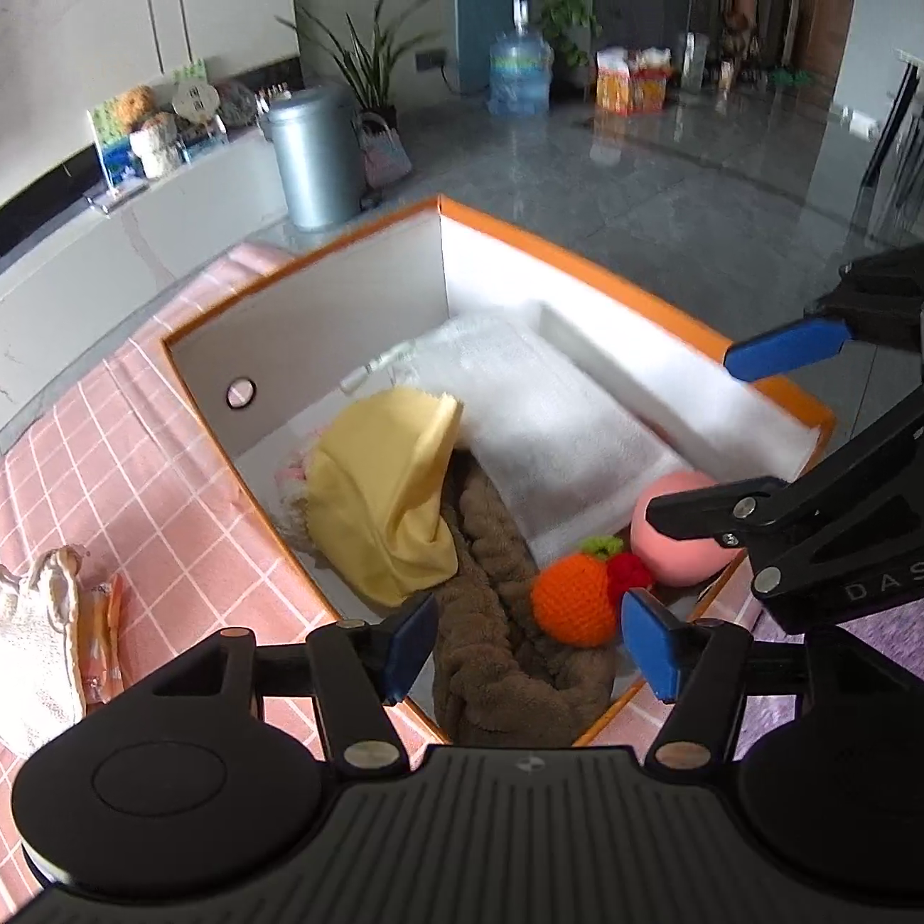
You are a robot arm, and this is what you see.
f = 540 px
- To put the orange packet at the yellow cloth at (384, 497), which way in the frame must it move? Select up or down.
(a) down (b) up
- (b) up
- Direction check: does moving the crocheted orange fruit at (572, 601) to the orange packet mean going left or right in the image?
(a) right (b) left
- (b) left
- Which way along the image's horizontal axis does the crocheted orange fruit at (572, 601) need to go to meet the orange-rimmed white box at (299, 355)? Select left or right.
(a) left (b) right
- (a) left
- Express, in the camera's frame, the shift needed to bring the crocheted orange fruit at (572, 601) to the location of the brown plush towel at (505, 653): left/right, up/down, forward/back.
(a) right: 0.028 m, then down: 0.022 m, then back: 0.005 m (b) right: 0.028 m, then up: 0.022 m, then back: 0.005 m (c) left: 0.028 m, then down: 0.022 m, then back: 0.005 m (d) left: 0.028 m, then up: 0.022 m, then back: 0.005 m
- (c) left: 0.028 m, then down: 0.022 m, then back: 0.005 m
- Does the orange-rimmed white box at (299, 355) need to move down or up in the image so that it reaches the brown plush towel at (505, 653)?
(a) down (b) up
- (a) down
